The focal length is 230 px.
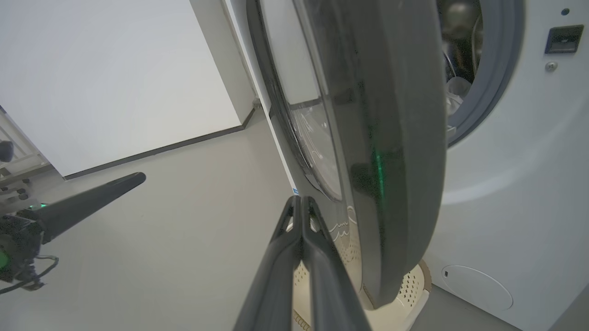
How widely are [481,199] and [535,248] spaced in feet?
0.262

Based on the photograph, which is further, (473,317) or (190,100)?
(190,100)

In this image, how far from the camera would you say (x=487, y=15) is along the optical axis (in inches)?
7.28

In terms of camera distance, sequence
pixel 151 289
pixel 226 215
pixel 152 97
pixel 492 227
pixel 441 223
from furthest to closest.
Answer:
1. pixel 152 97
2. pixel 226 215
3. pixel 151 289
4. pixel 441 223
5. pixel 492 227

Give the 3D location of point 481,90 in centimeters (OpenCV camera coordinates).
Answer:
(18.9, -7.3, 21.7)

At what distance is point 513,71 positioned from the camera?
19.4 cm

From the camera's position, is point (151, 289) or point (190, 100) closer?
point (151, 289)

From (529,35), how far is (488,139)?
0.341 ft

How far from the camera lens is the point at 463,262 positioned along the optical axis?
0.328 m

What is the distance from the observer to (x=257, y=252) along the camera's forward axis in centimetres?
61.3

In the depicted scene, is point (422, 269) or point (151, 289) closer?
point (422, 269)

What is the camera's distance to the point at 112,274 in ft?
2.233

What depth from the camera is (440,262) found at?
1.193 feet

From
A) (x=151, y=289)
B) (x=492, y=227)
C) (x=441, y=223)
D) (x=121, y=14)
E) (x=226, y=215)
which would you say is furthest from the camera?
(x=121, y=14)

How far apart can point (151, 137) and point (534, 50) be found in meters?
1.851

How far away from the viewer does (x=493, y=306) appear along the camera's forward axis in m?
0.332

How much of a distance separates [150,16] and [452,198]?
5.066ft

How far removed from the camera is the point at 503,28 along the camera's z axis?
18.3cm

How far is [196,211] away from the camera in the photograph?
0.866 meters

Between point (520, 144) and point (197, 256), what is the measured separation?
0.743 meters

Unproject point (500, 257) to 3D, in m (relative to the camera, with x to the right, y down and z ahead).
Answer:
(0.271, 0.124, 0.279)

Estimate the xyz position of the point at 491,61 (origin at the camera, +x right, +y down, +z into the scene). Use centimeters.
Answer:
(18.5, -9.6, 20.0)

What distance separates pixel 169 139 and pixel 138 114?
0.247 m
